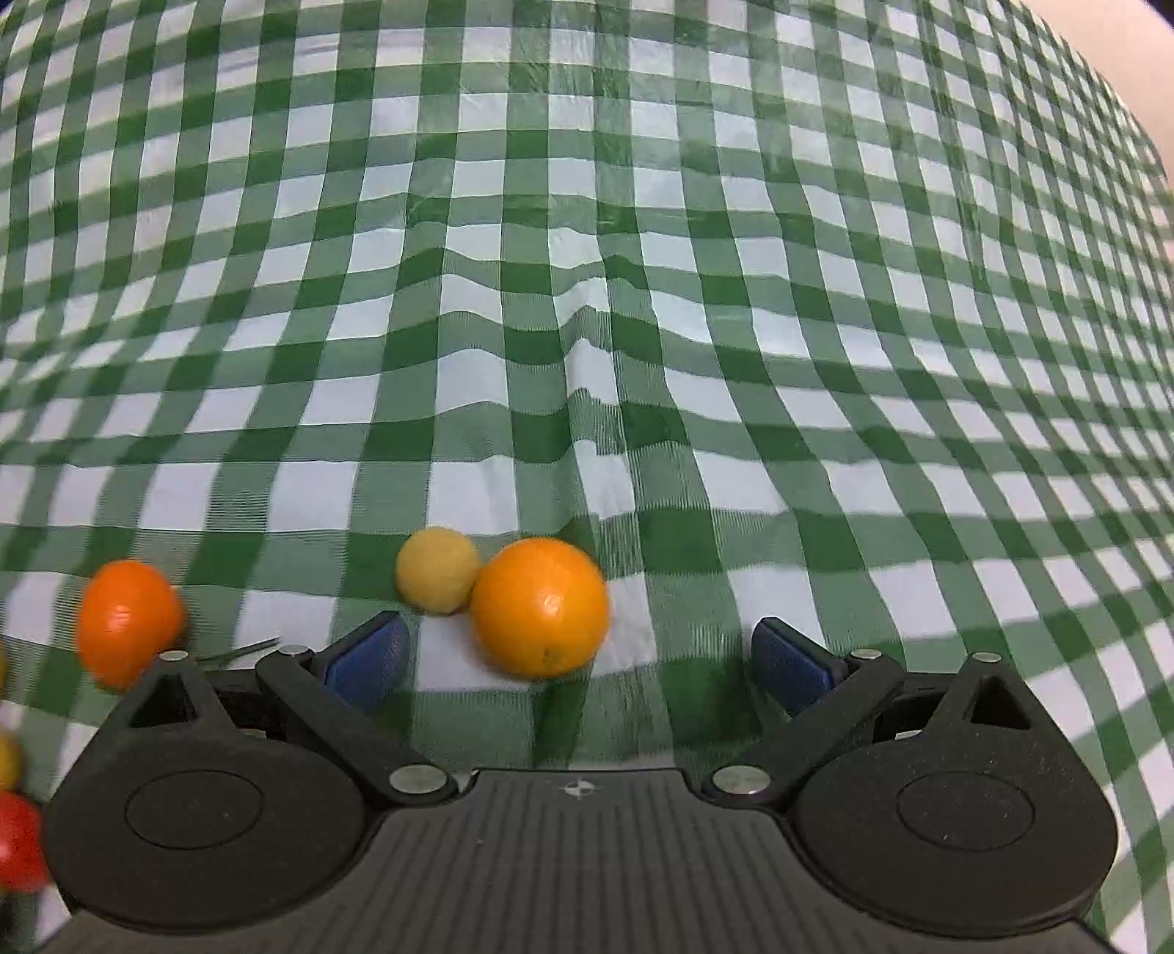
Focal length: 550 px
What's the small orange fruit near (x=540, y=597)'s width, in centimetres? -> Around 3.6 cm, I'd say.
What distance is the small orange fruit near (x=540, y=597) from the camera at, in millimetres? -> I'd say 135 mm.
